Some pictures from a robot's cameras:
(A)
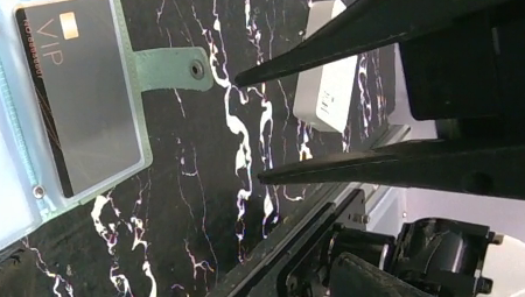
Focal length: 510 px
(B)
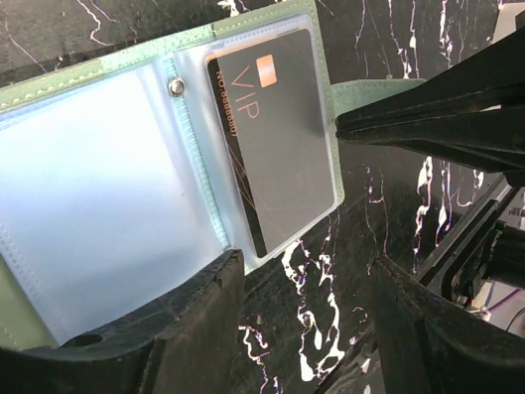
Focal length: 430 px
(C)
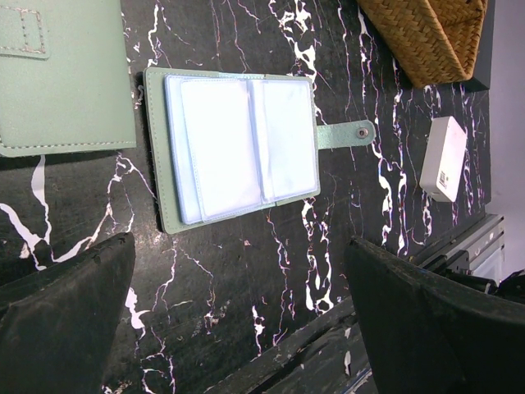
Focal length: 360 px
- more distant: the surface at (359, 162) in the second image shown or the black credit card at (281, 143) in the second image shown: surface at (359, 162) in the second image shown
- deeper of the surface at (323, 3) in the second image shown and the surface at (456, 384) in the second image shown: surface at (323, 3) in the second image shown
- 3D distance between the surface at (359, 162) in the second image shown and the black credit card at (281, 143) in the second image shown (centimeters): 7.7
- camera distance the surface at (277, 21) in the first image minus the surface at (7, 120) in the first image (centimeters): 21.3
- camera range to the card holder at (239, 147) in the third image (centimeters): 25.6
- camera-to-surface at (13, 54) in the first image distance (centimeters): 19.5
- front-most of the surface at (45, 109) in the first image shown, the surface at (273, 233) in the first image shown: surface at (45, 109) in the first image shown
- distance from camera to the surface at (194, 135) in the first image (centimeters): 32.6
